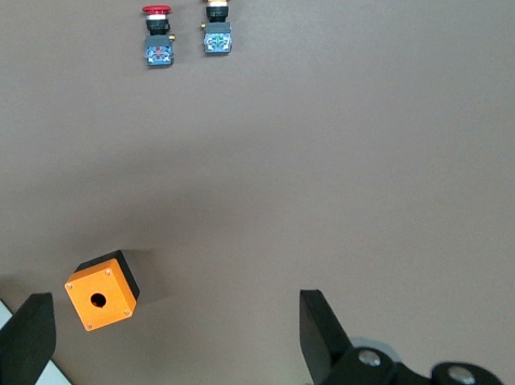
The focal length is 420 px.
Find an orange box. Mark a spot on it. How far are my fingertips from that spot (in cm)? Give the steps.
Where the fingertips would meet: pixel (176, 299), depth ≈ 16.4 cm
Orange box: pixel (102, 288), depth ≈ 57.1 cm
Ahead = object depth − fingertip depth = 57.1 − 16.4 = 40.7 cm
Right of the fingertips ≈ -13.0 cm
Down from the fingertips ≈ 13.4 cm
Distance = √(ahead² + right² + down²) = √(40.7² + (-13.0)² + 13.4²) = 44.8 cm
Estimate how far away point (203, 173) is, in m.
0.60
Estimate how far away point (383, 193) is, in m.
0.60
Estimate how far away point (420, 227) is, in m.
0.60
